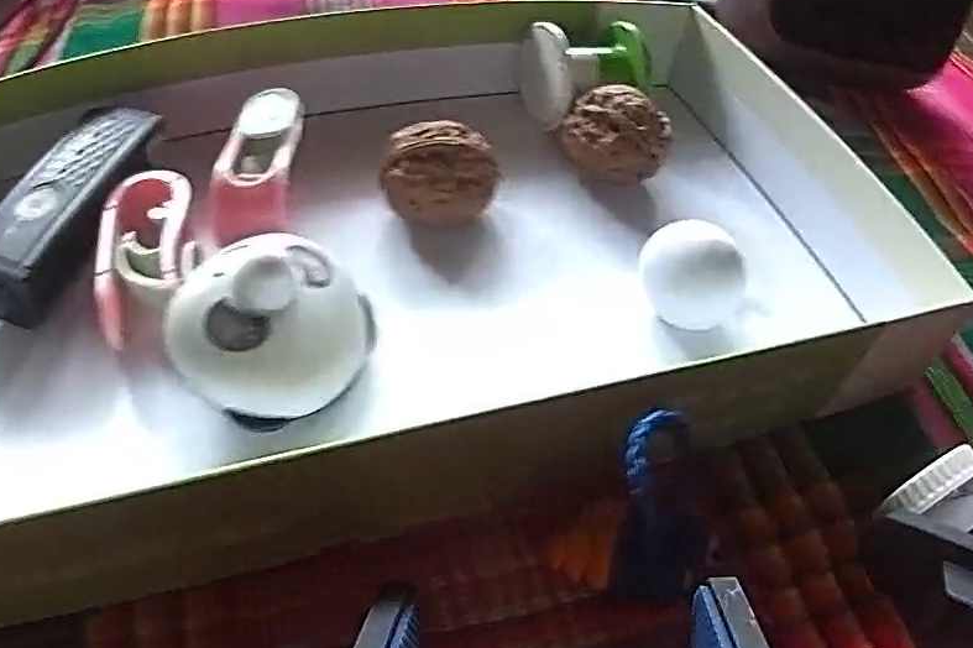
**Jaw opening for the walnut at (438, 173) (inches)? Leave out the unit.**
1

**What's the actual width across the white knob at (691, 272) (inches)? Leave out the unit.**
1

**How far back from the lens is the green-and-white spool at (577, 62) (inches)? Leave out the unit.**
8

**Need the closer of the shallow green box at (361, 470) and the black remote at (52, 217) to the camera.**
shallow green box

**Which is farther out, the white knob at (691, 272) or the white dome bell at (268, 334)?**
white knob

